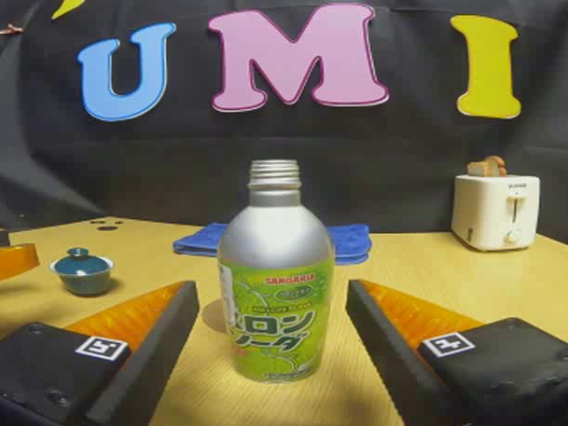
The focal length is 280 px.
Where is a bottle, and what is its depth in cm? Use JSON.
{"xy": [273, 245], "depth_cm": 14.8}
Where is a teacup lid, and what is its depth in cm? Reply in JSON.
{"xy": [78, 259], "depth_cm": 30.1}
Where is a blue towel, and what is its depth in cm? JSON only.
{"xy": [348, 236], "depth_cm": 50.8}
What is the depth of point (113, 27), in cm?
58.1
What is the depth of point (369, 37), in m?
0.468
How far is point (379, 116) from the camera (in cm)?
50.9
